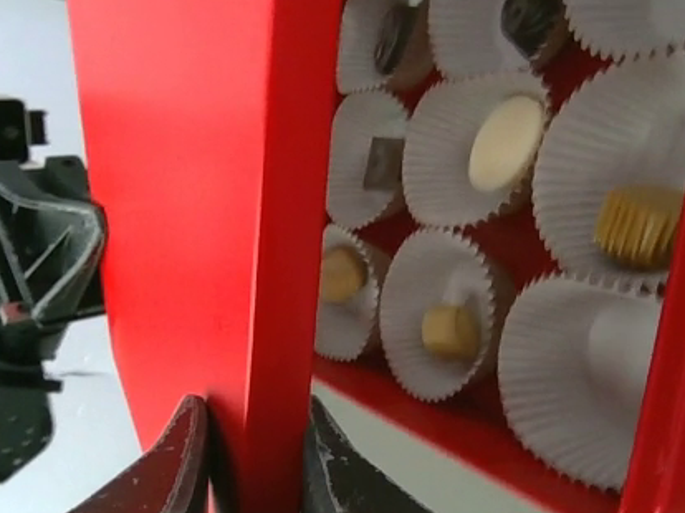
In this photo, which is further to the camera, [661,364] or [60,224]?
[60,224]

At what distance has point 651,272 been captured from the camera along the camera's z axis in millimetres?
200

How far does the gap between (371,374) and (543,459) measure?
11.3 cm

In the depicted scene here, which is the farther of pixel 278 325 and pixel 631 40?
pixel 631 40

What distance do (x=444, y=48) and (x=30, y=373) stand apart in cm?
33.8

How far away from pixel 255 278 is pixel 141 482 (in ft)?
0.11

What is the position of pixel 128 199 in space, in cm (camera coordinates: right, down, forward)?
(-7.7, -2.1, 23.0)

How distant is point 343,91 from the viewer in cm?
35.6

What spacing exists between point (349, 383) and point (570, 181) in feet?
0.42

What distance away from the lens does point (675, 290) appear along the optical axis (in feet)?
0.49

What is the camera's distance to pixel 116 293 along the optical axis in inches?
11.09

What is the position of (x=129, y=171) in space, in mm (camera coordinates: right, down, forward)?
(-73, -29, 220)

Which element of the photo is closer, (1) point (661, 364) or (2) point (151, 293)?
(1) point (661, 364)

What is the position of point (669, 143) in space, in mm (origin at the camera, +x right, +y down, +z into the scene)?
(100, -34, 215)

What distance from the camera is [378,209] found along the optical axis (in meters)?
0.34

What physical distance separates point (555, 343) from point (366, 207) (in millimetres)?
139

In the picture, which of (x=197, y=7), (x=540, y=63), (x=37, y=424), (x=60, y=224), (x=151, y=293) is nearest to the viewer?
(x=197, y=7)

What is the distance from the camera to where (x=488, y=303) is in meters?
0.25

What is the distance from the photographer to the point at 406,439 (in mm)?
332

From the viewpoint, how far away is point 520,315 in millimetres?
235

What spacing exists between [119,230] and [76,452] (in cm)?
68.4

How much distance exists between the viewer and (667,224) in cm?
19.5

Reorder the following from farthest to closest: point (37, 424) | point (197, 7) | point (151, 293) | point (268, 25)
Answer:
point (37, 424) → point (151, 293) → point (197, 7) → point (268, 25)
